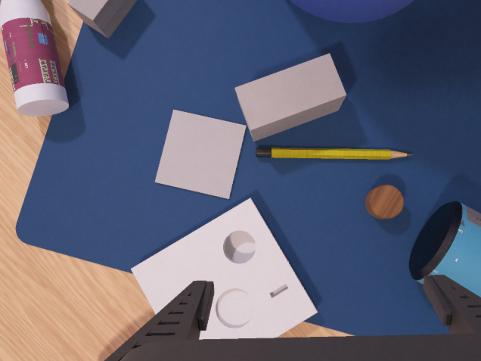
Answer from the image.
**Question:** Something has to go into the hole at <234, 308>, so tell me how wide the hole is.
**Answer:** About 0.034 m.

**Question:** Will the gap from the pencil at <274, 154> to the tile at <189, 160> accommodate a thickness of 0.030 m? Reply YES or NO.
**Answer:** NO.

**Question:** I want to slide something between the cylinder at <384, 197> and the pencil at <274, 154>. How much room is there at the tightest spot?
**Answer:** About 0.025 m.

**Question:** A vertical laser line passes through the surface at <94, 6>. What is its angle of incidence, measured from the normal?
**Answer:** About 0°.

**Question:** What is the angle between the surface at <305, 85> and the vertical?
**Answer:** About 90°.

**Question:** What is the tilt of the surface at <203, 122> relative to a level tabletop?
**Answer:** About 0°.

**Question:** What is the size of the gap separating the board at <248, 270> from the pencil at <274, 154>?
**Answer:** About 0.039 m.

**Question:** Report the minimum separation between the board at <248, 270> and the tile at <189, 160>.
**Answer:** About 0.011 m.

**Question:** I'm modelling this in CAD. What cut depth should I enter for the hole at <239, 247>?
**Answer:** About 0.016 m.

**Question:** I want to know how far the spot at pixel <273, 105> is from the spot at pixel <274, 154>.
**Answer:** About 0.054 m.

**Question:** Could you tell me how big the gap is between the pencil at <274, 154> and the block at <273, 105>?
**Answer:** About 0.007 m.

